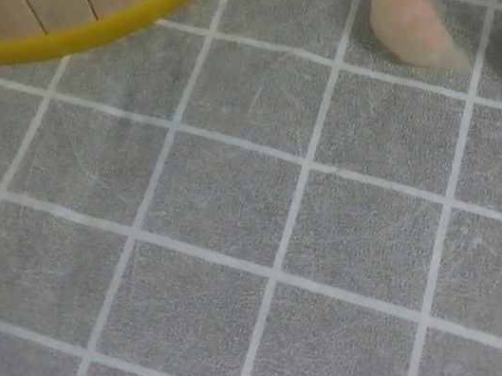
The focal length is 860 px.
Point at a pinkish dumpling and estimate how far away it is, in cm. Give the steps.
Position in the image: (406, 23)
Endpoints: (387, 48), (438, 15)
Size in the image = sqrt((438 - 387)^2 + (48 - 15)^2) = 61 px
Physical size ≈ 2.1 cm
Depth = focal length * physical size / size in the image = 860 * 2.1 / 61 = 29.6 cm
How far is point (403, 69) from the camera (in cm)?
31.3
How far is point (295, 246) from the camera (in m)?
0.285
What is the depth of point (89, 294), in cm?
28.0
